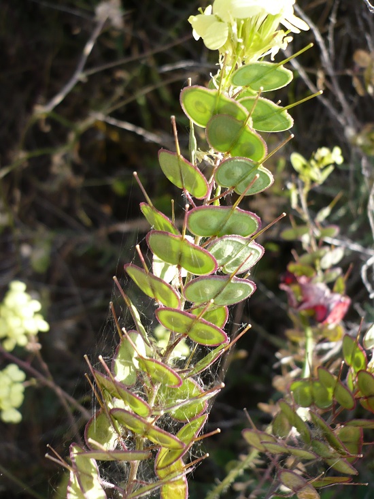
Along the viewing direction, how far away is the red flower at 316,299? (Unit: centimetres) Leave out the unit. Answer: 17.8
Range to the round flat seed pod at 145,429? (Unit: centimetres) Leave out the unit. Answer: 12.3
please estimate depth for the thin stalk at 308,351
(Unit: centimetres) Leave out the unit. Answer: 17.6
